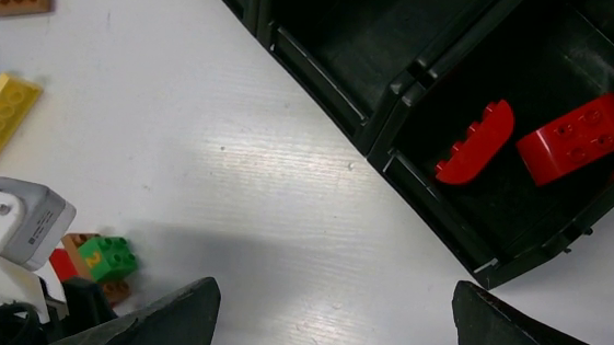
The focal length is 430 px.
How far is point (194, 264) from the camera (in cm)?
35.4
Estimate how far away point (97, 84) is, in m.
0.374
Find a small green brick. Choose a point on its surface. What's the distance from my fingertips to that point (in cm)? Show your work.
Where the fingertips would meet: at (333, 291), depth ≈ 14.9 cm
Small green brick: at (107, 256), depth ≈ 34.2 cm
Forward = object depth − fingertip depth = 34.2 − 14.9 = 19.3 cm
Right of the fingertips ≈ -18.8 cm
Down from the fingertips ≈ -0.3 cm
Total distance = √(forward² + right² + down²) = √(19.3² + (-18.8)² + (-0.3)²) = 26.9 cm
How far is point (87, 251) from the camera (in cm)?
34.0
